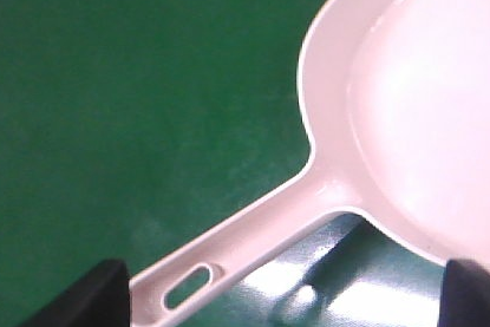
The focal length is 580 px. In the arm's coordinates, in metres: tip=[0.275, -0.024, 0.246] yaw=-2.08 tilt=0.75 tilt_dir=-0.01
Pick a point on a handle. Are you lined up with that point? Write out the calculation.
Handle: at (226, 254)
Where the gripper would land if it went straight down: (446, 304)
Gap right in the image ~ -0.098 m
Gap up in the image ~ 0.023 m
Image right, in the arm's axes = (cos(yaw), sin(yaw)) = (cos(-2.08), sin(-2.08)) = (-0.487, -0.873)
Image up, in the arm's axes = (-sin(yaw), cos(yaw)) = (0.873, -0.487)
Move = gap right * image right + gap up * image up = -0.098 * (-0.487, -0.873) + 0.023 * (0.873, -0.487) = (0.068, 0.074) m
Goal = tip + move = (0.275, -0.024) + (0.068, 0.074) = (0.343, 0.050) m
Length of the move = sqrt(0.068**2 + 0.074**2) = 0.100 m
Lined up (within 0.02 m)? 0.100 >= 0.02, so no
